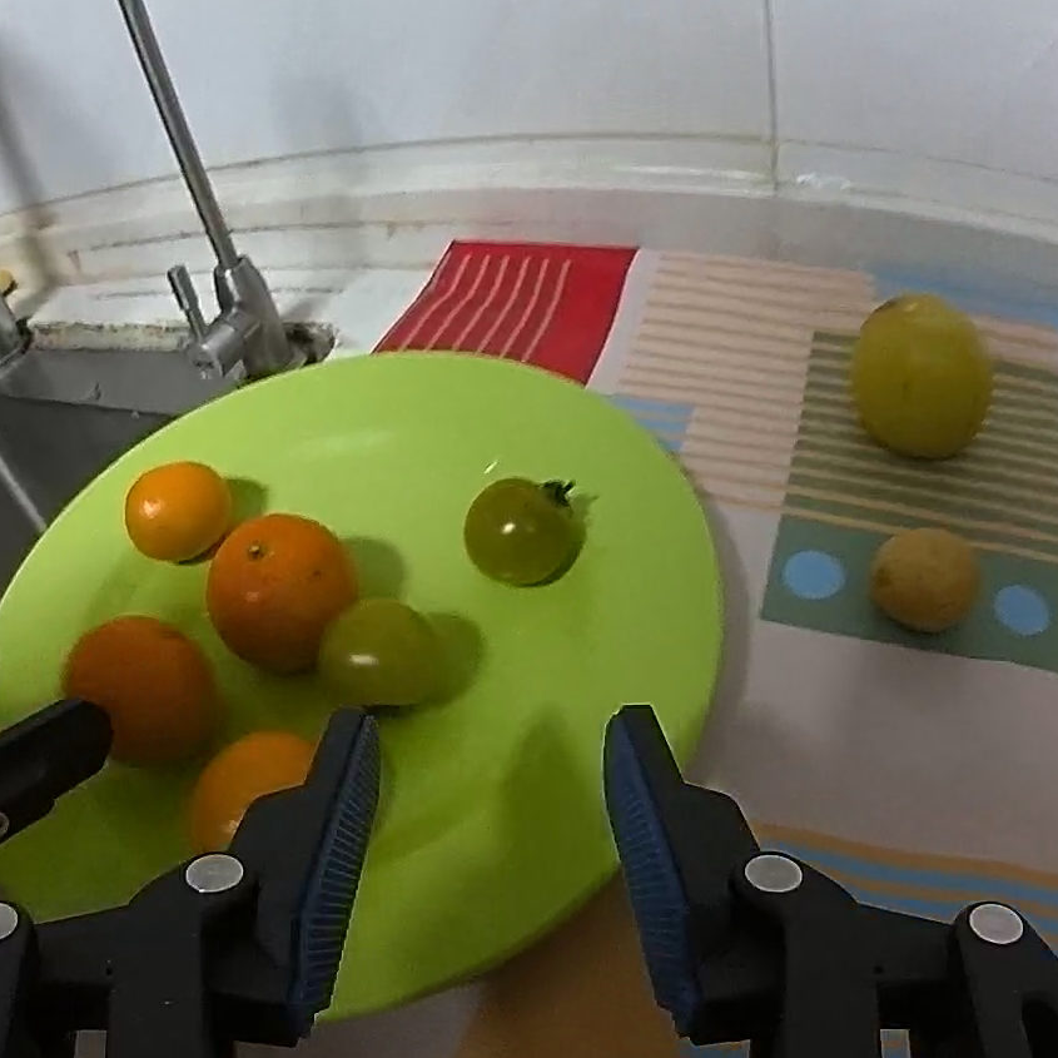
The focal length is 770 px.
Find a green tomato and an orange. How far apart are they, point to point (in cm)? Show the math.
Green tomato: pixel (525, 531), depth ≈ 19.5 cm
Orange: pixel (281, 576), depth ≈ 18.3 cm
Offset across the image ≈ 6.1 cm
Depth offset = 19.5 − 18.3 = 1.2 cm
Straight-line distance = √(offset across the image² + depth offset²) = √(6.1² + 1.2²) = 6.2 cm
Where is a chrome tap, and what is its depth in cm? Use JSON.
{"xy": [246, 338], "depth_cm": 32.4}
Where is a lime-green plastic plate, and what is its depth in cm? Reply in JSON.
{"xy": [490, 842], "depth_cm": 15.1}
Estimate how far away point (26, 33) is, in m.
0.355
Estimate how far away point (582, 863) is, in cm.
13.9
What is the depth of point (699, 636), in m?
0.170
